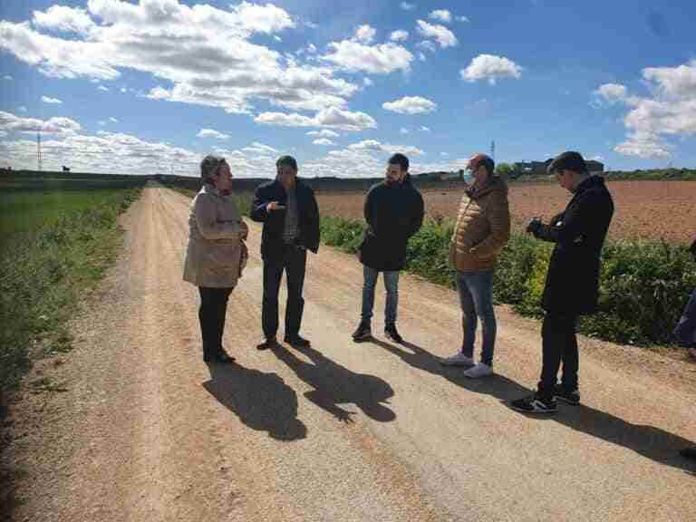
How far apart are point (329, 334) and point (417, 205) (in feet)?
6.48

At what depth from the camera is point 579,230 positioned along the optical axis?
382 centimetres

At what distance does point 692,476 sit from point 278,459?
2.76 metres

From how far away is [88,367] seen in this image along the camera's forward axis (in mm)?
5152

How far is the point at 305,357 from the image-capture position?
219 inches

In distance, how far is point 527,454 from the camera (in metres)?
3.57

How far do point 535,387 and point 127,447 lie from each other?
143 inches

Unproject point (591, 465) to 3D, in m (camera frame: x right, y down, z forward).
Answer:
(1.67, 1.40, 3.45)

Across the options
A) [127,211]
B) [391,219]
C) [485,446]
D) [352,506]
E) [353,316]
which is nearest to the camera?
[352,506]

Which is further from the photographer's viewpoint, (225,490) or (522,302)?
(522,302)

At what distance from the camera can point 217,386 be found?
186 inches

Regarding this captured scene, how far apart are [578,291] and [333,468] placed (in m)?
2.34

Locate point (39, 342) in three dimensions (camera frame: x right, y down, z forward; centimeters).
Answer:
(-356, 94, 580)

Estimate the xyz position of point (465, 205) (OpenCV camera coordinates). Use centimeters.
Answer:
(116, -55, 498)

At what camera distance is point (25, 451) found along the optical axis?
355 centimetres

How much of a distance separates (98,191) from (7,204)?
2715 inches

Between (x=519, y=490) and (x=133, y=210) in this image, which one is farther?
(x=133, y=210)

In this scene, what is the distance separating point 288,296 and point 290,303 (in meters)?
0.08

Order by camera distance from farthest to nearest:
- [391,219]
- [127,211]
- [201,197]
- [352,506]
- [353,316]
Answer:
1. [127,211]
2. [353,316]
3. [391,219]
4. [201,197]
5. [352,506]

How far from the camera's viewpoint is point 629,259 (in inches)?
279

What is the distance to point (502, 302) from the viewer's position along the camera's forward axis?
8.37m

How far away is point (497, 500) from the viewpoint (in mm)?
3043

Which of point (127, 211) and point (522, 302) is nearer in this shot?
point (522, 302)
